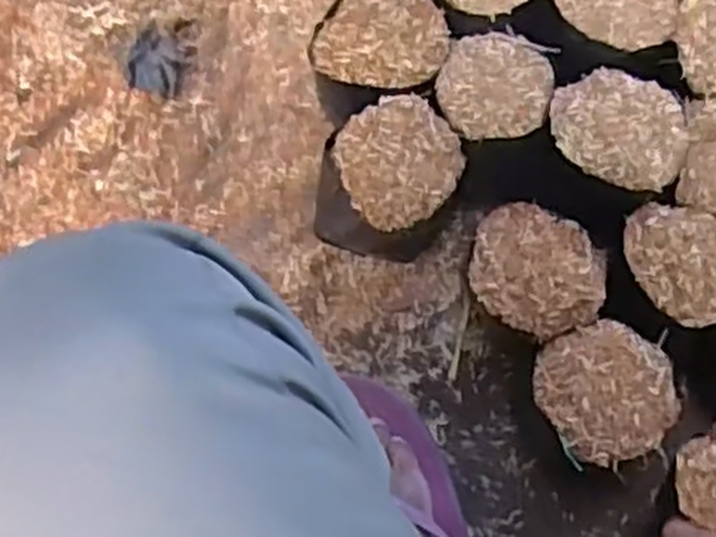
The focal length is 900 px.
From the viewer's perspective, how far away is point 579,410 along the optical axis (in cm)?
57.7

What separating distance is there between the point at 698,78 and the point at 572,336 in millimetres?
210

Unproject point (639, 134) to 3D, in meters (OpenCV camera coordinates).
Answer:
(0.193, -0.092, 0.612)

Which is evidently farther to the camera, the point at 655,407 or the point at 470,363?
the point at 470,363

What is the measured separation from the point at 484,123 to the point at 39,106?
14.28 inches

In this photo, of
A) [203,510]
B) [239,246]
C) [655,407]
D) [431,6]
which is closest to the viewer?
[203,510]

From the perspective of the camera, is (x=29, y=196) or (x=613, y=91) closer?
(x=613, y=91)

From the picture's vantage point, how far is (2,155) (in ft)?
2.41

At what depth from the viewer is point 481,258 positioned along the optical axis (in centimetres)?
61.4

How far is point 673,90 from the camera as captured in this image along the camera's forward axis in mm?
629

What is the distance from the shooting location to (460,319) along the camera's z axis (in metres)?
0.70

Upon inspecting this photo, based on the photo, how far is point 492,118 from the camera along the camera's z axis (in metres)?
0.62

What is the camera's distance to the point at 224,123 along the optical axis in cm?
74.5

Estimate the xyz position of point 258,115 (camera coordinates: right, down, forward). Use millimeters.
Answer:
(-81, -126, 746)

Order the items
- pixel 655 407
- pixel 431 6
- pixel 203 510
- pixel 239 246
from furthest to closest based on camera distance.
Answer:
1. pixel 239 246
2. pixel 431 6
3. pixel 655 407
4. pixel 203 510

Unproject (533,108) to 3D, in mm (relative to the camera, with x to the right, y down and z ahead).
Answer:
(123, -113, 629)

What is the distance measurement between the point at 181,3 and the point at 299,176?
178 mm

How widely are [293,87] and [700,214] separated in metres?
0.34

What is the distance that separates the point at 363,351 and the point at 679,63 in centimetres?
31.5

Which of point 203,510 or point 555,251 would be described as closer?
point 203,510

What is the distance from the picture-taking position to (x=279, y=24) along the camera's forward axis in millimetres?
751

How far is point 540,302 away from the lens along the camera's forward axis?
603 mm

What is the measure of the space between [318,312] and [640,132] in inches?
10.87
